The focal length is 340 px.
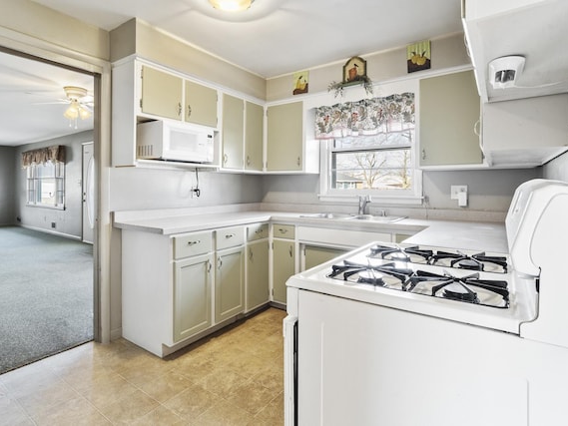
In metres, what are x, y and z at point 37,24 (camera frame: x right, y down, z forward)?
(-1.58, -1.21, 2.10)

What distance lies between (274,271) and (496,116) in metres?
2.26

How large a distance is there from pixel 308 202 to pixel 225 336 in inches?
66.0

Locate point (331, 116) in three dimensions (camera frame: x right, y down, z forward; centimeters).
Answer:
(47, -95, 332)

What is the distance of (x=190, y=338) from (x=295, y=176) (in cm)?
205

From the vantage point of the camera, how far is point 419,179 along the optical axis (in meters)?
3.08

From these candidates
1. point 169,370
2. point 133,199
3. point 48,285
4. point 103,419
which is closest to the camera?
point 103,419

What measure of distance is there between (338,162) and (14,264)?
4.85 metres

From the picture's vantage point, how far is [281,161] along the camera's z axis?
11.7 ft

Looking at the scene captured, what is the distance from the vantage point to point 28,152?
820 centimetres

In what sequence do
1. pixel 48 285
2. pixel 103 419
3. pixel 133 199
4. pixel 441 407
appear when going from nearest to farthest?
1. pixel 441 407
2. pixel 103 419
3. pixel 133 199
4. pixel 48 285

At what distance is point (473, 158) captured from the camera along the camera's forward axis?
8.50 ft

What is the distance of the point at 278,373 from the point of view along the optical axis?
2150 mm

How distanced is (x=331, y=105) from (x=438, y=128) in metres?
1.02

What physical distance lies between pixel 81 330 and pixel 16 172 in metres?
8.97

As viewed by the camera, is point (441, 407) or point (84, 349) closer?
point (441, 407)

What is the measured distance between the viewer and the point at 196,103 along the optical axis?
2827mm

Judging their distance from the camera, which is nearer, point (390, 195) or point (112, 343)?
point (112, 343)

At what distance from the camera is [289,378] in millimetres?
1140

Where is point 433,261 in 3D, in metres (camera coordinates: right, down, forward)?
(0.60, 0.20, 1.38)

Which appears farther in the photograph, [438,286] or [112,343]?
[112,343]

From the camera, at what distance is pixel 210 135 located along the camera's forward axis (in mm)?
2886

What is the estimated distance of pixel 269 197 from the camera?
4023 mm
